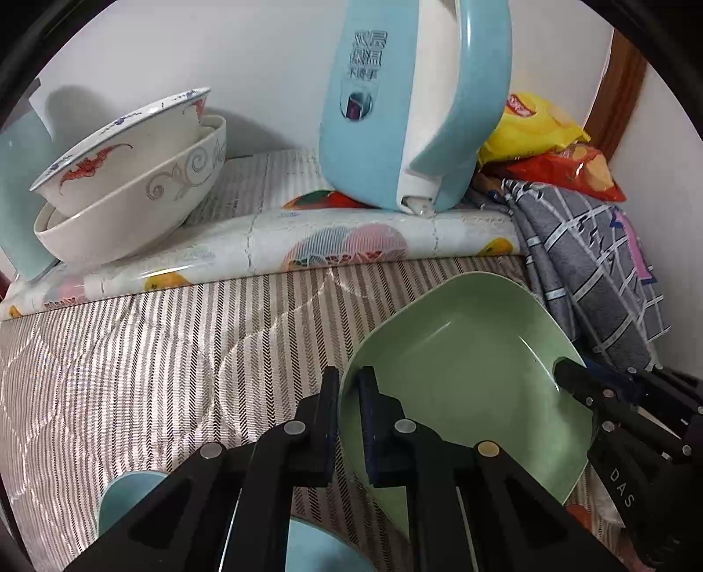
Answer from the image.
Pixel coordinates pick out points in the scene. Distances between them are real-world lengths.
The distance of point 269,142 from point 253,521 is about 34 cm.
Measured from the camera, the closer of point 527,278 and point 300,165 is point 527,278.
Comparing point 212,470 and point 269,142, the more distant object is point 269,142.
The camera is separated from point 253,521 by 4 cm.
Comparing point 472,463 with point 141,377, the object at greater depth is point 141,377.
distance from point 472,463 to point 300,165 is roughly 29 cm
